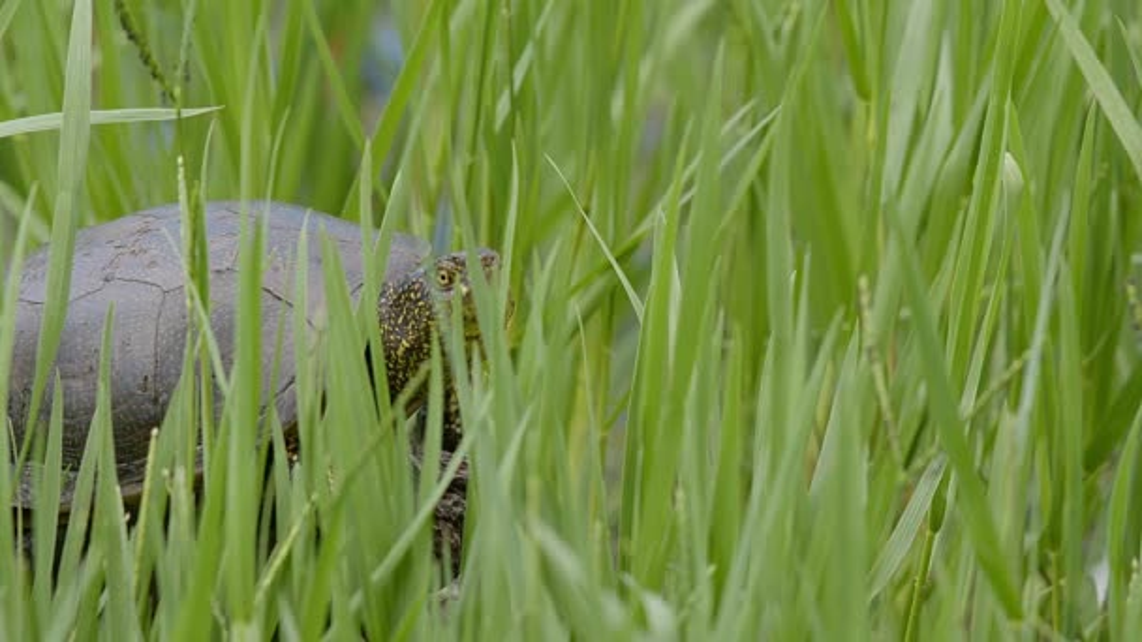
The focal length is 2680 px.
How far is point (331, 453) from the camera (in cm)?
70.6
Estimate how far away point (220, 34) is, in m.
0.913
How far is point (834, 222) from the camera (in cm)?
88.2
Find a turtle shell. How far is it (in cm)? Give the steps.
Location: (162, 318)
Opposite edges: (8, 404), (417, 239)
Apparent size = √((417 − 8)² + (404 − 239)²) = 441 px
True size ≈ 14.0 cm
Distance from the camera = focal length × true size ÷ apparent size = 2680 × 14.0 ÷ 441 = 85.1 cm
